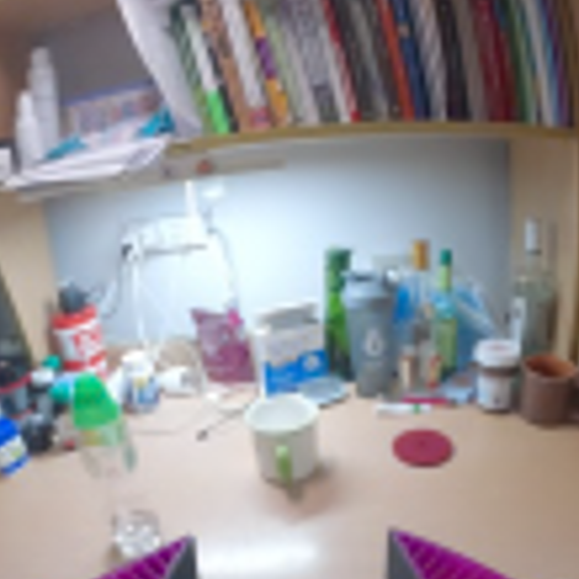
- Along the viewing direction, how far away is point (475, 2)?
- Approximately 59.3 centimeters
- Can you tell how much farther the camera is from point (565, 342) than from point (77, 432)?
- Approximately 28.0 centimeters
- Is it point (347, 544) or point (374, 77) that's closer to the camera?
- Point (347, 544)
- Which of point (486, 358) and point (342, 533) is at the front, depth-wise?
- Point (342, 533)
